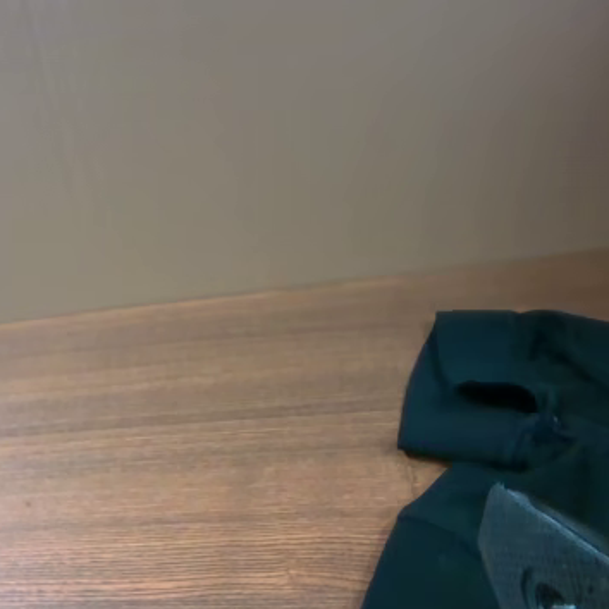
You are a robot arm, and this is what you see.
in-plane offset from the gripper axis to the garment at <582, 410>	Right: 23.2 centimeters and down: 14.1 centimeters.
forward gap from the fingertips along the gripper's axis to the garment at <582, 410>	23.3 centimeters.
